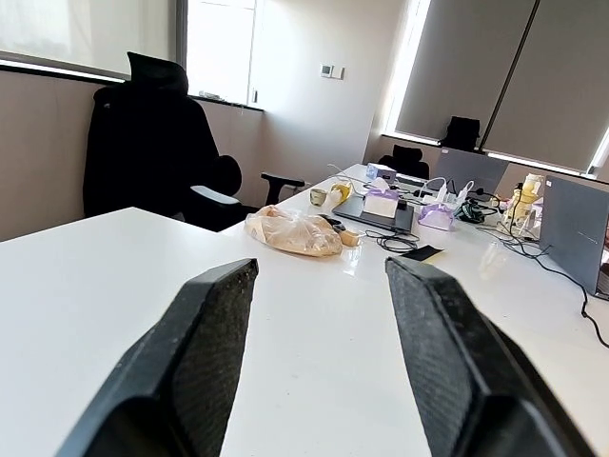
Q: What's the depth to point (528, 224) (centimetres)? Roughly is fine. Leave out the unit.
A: 100
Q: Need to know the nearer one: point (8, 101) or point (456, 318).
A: point (456, 318)
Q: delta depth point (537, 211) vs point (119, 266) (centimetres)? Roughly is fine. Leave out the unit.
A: 56
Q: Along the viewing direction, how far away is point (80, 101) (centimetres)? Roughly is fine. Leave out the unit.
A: 103
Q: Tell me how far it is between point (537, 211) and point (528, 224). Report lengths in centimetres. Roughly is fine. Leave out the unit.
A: 5
